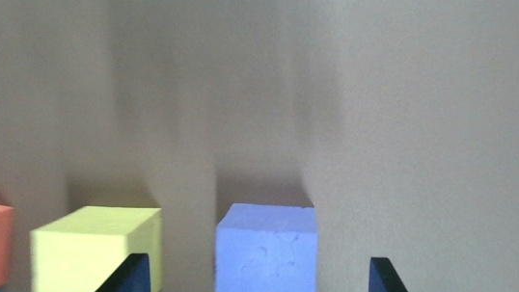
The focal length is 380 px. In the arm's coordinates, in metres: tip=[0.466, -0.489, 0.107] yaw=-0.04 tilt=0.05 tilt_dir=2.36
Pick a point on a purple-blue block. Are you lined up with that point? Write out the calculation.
Purple-blue block: pixel (266, 242)
Spot straight below the gripper: (269, 237)
Gap right in the image ≈ -0.002 m
Gap up in the image ≈ -0.003 m
Image right, in the arm's axes = (cos(yaw), sin(yaw)) = (cos(-0.04), sin(-0.04)) = (0.999, -0.040)
Image up, in the arm's axes = (-sin(yaw), cos(yaw)) = (0.040, 0.999)
Move = gap right × image right + gap up × image up = -0.002 × (0.999, -0.040) + (-0.003) × (0.040, 0.999) = (-0.002, -0.003) m
Target = tip + move = (0.466, -0.489) + (-0.002, -0.003) = (0.464, -0.492) m
Length of the move = √((-0.002)² + (-0.003)²) = 0.004 m
Lined up (within 0.02 m)? 0.004 < 0.02, so yes
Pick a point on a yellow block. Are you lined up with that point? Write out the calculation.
Yellow block: pixel (78, 249)
Spot straight below the gripper: (269, 237)
Gap right in the image ≈ -0.118 m
Gap up in the image ≈ -0.009 m
Image right, in the arm's axes = (cos(yaw), sin(yaw)) = (cos(-0.04), sin(-0.04)) = (0.999, -0.040)
Image up, in the arm's axes = (-sin(yaw), cos(yaw)) = (0.040, 0.999)
Move = gap right × image right + gap up × image up = -0.118 × (0.999, -0.040) + (-0.009) × (0.040, 0.999) = (-0.118, -0.004) m
Target = tip + move = (0.466, -0.489) + (-0.118, -0.004) = (0.348, -0.493) m
Length of the move = √((-0.118)² + (-0.004)²) = 0.118 m
Lined up (within 0.02 m)? 0.118 ≥ 0.02, so no
